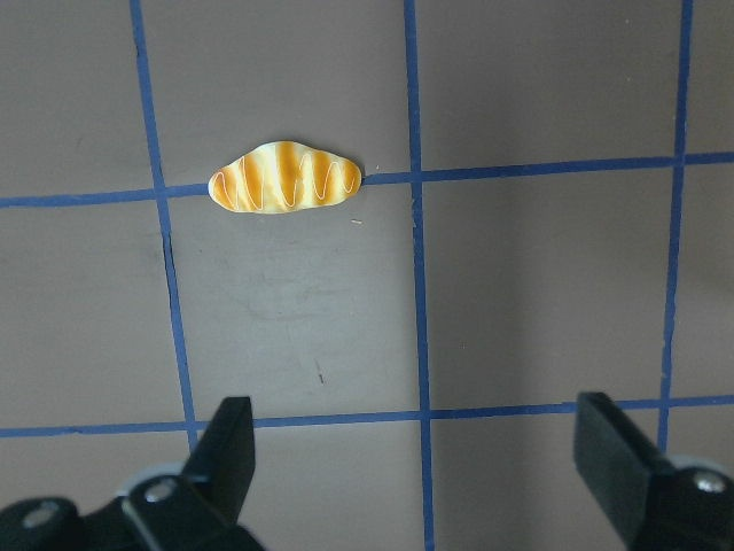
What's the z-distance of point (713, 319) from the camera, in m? Roughly 0.518 metres.
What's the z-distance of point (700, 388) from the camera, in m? Roughly 0.534 metres.
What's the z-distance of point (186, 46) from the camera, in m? Roughly 0.474 metres.
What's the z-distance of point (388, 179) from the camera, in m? Roughly 0.495 metres.
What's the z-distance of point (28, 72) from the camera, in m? Roughly 0.481 metres.
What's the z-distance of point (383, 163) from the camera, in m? Roughly 0.492 metres.
